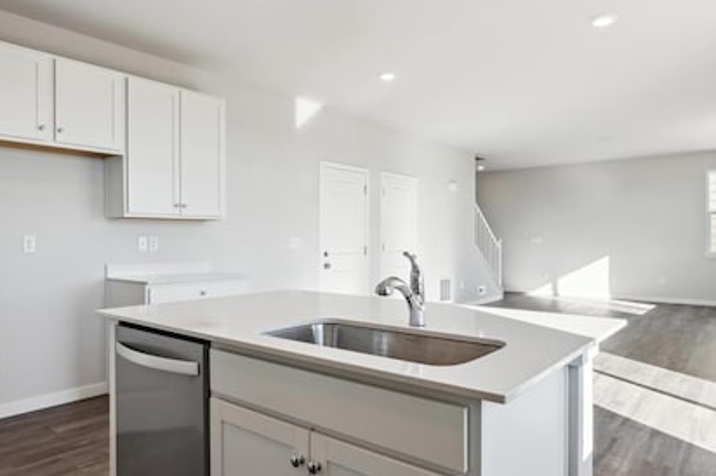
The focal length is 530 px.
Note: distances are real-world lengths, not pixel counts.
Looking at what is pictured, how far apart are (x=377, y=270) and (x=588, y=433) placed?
5.11 m

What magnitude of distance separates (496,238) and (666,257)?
2.85 metres

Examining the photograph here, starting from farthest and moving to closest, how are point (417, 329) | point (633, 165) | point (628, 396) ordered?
point (633, 165), point (628, 396), point (417, 329)

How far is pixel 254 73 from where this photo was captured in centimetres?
459

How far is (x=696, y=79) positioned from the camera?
486 centimetres

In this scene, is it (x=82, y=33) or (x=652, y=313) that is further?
(x=652, y=313)

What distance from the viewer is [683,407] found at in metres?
3.60

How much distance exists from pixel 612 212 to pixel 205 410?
9508mm

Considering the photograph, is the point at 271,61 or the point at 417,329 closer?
the point at 417,329

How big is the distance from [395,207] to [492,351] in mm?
5541

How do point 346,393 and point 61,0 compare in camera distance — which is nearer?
point 346,393

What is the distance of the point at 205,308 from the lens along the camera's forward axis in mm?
2100

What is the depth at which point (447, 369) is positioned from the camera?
1.20 meters

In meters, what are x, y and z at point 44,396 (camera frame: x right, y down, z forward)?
(-2.12, 1.07, 3.50)

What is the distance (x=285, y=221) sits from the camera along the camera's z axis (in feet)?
17.5

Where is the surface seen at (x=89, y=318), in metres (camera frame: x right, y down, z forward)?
(-1.93, 0.58, 3.74)

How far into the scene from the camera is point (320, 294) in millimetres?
2642

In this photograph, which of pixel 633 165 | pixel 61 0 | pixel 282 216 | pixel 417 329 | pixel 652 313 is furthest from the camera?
pixel 633 165

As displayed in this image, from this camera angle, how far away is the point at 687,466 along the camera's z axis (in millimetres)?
2695

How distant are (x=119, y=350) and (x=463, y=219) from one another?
7.11 m

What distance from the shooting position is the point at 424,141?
7.59 meters

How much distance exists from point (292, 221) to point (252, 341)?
3.95 meters

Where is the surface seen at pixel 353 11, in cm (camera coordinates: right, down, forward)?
(-3, -144, 338)
